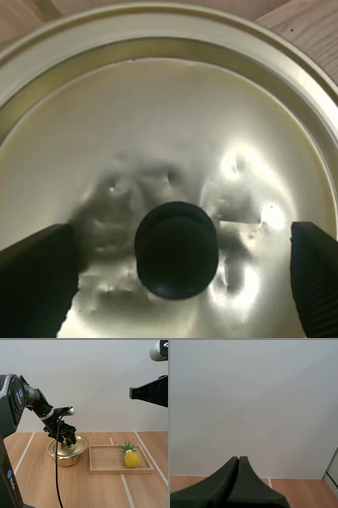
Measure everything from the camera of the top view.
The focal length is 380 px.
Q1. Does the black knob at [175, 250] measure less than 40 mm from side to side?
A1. yes

